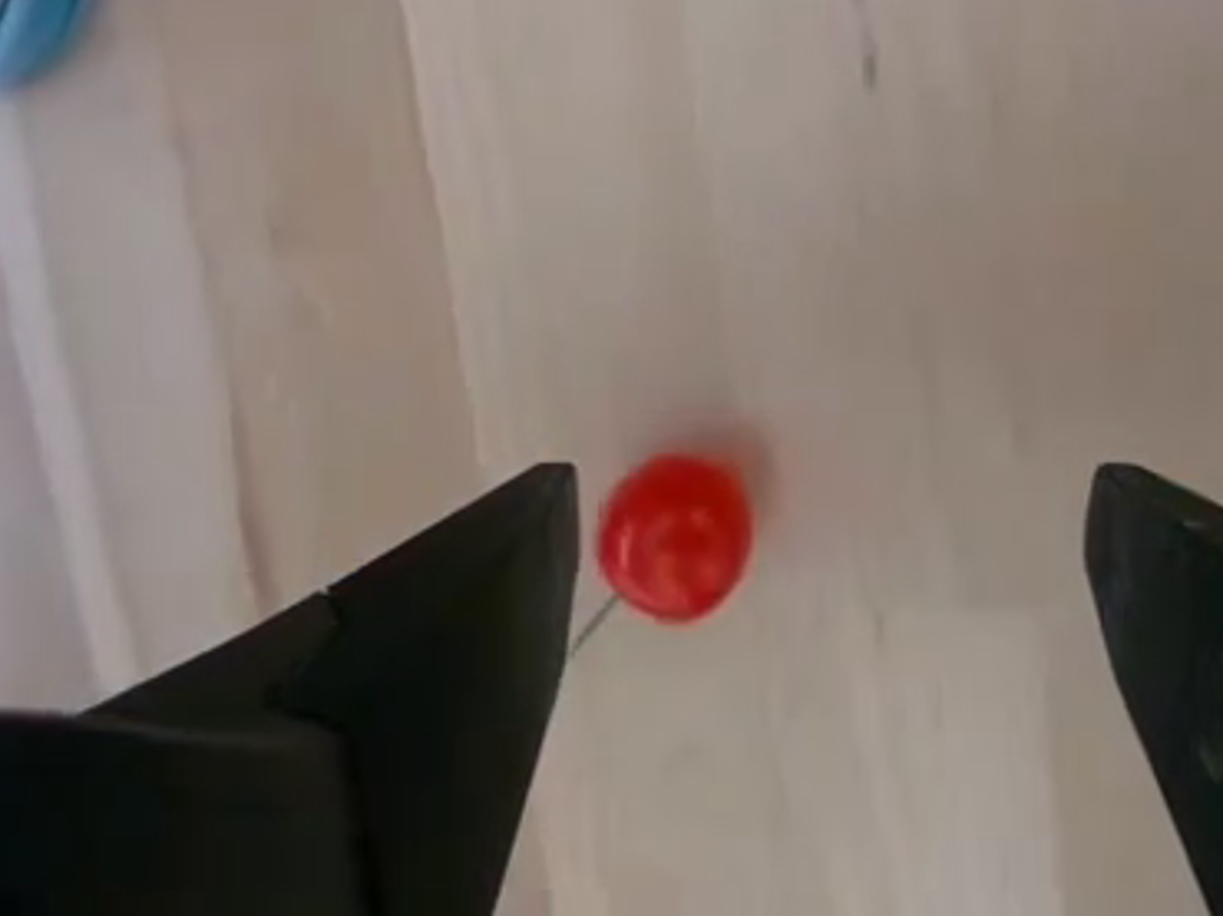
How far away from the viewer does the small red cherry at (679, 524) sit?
6.0 inches, roughly.
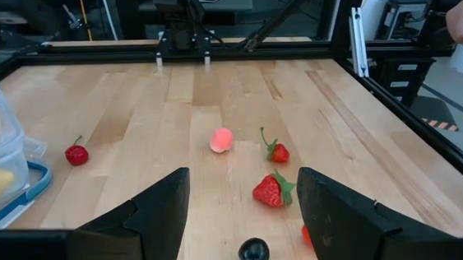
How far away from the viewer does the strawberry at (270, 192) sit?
10.5 inches, roughly.
